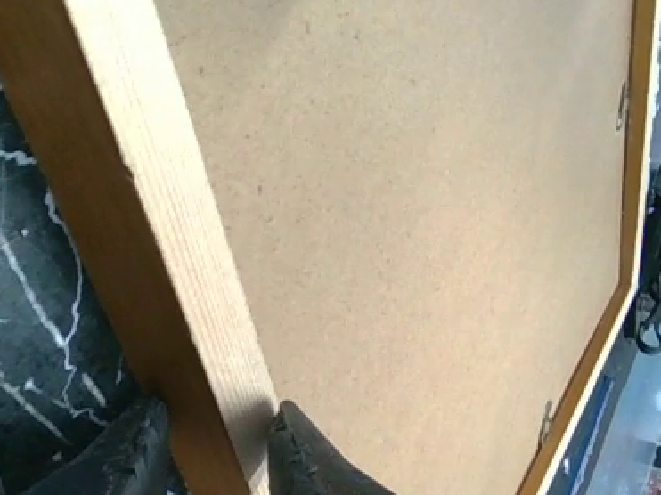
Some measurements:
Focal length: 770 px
- The point at x=342, y=189 or the point at x=253, y=209: which one is farther away from the camera?
- the point at x=342, y=189
- What distance separates the point at x=357, y=412 from the camera?
- 8.5 inches
- Pick the nearer of the point at x=615, y=462 and the point at x=321, y=390.
- the point at x=321, y=390
- Estimate how far the point at x=253, y=209 lies from the point at x=355, y=141 in the physical scene.
- 1.7 inches
- quick q: the point at x=89, y=27 under 6.7 inches from the cam? Answer yes or no.
- yes
- The point at x=355, y=141 is how far from the camera?
- 7.6 inches
- How far are the point at x=89, y=27 and the point at x=615, y=462 from each other?
- 27.5 inches
